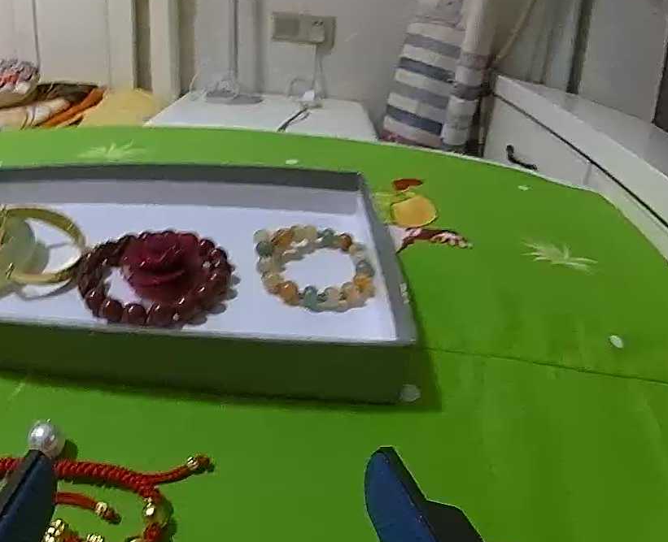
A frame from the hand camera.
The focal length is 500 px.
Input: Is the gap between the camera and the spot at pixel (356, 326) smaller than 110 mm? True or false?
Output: false
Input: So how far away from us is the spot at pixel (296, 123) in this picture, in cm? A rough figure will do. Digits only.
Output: 112
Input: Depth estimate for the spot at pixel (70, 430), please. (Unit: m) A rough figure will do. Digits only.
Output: 0.16
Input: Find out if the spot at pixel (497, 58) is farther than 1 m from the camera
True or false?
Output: false
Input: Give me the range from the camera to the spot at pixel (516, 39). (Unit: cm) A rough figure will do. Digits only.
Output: 83
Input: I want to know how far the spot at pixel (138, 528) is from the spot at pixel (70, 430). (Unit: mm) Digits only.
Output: 51
